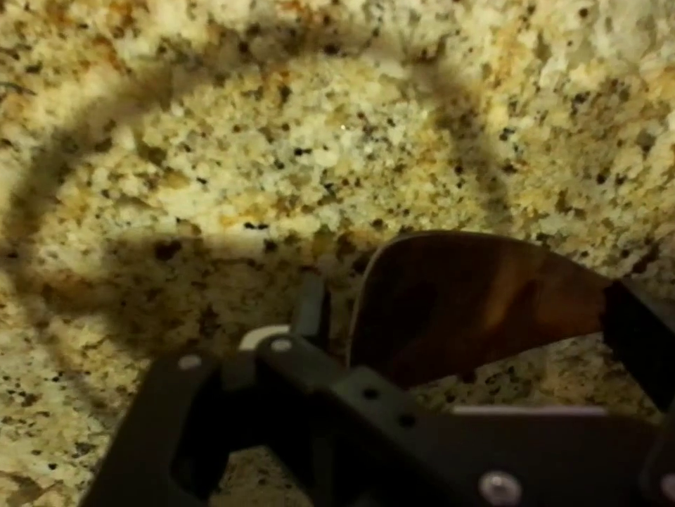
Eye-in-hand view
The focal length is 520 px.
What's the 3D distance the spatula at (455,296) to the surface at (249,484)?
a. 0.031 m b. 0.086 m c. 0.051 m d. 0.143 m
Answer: d
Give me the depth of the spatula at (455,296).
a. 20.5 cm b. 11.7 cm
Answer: a
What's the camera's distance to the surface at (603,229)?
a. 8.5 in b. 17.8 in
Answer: a
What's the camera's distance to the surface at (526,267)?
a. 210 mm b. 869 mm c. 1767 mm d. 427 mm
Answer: a
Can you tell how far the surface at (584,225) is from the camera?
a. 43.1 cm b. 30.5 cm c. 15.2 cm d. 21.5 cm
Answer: d
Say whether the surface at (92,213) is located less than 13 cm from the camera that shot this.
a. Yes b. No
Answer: b
